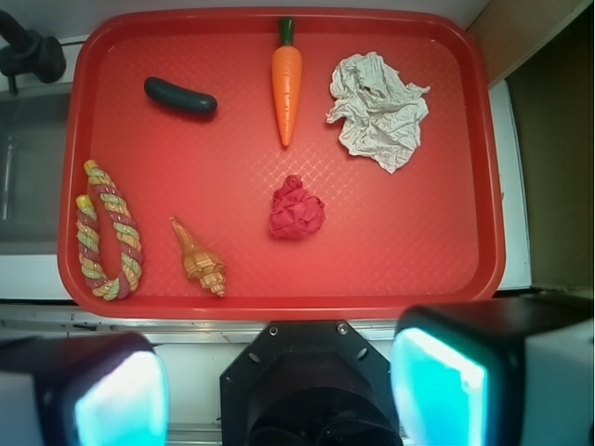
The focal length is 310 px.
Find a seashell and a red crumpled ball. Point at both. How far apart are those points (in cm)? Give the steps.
Seashell: pixel (199, 257), depth ~ 24.6 cm
Red crumpled ball: pixel (297, 208), depth ~ 23.7 cm
Gap across the image ~ 8.8 cm
Depth gap = 24.6 - 23.7 = 0.9 cm
Straight-line distance = sqrt(gap across the image**2 + depth gap**2) = sqrt(8.8**2 + 0.9**2) = 8.8 cm
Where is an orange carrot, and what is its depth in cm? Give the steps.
Pixel: (285, 84)
Edge pixels: (271, 82), (300, 82)
Apparent size = 300 - 271 = 29 px
Actual size ~ 2.6 cm
Depth = focal length * actual size / apparent size = 310 * 2.6 / 29 = 27.8 cm
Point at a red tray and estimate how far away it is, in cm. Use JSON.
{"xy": [428, 250], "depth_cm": 27.5}
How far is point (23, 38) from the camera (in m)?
0.25
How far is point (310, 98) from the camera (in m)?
0.28
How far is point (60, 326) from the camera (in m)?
0.26
